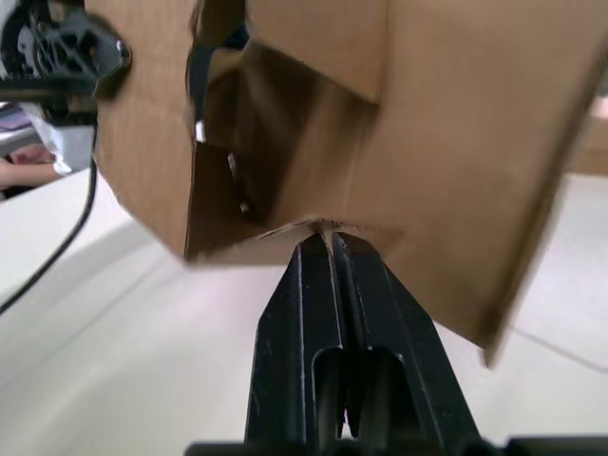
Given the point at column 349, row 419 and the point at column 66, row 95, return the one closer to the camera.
point at column 349, row 419

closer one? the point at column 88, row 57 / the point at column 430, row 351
point at column 430, row 351

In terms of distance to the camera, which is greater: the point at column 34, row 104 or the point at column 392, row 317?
point at column 34, row 104

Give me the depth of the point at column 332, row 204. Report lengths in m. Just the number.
0.136

